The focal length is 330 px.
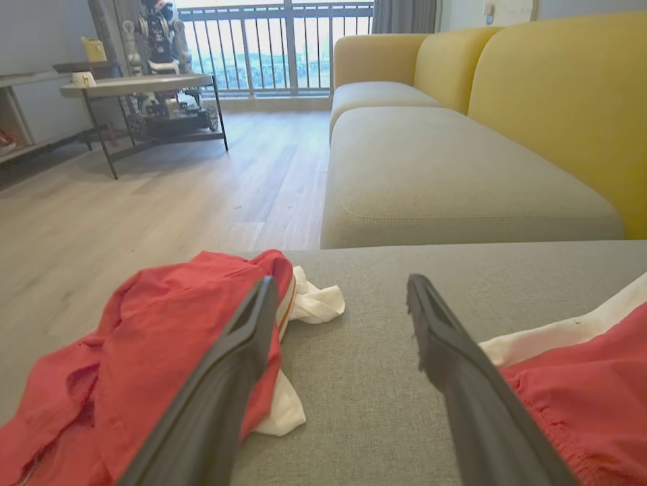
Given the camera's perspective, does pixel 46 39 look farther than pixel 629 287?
Yes

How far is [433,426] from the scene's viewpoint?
216 mm

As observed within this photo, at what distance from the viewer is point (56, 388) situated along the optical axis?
246mm

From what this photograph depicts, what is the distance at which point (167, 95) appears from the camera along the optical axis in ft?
7.65

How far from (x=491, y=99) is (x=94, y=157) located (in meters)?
2.22

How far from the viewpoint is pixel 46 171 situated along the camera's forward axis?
1.88 m

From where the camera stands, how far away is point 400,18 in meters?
2.69

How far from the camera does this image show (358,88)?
1884 mm

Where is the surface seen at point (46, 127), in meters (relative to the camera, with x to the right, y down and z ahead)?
(-1.545, -0.644, 1.827)

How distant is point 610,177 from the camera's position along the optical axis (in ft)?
2.00

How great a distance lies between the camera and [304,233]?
3.840ft

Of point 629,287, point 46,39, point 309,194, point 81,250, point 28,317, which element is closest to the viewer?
point 629,287

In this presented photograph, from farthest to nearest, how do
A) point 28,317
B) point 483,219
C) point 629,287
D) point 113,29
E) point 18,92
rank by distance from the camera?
point 113,29 > point 18,92 > point 28,317 > point 483,219 > point 629,287

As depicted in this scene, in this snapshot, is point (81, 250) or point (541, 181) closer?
point (541, 181)

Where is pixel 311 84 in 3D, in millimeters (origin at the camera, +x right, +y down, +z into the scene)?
(-123, -1521, 3131)

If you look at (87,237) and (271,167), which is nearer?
(87,237)

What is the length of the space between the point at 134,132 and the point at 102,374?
243.3cm

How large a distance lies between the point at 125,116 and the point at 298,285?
2423 mm

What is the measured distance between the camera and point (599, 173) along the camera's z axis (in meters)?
0.64

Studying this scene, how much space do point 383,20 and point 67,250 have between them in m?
2.85

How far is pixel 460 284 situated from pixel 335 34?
321.0 centimetres

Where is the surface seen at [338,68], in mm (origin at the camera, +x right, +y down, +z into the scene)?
(104, -1237, 2295)

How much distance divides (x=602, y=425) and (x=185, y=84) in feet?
6.44
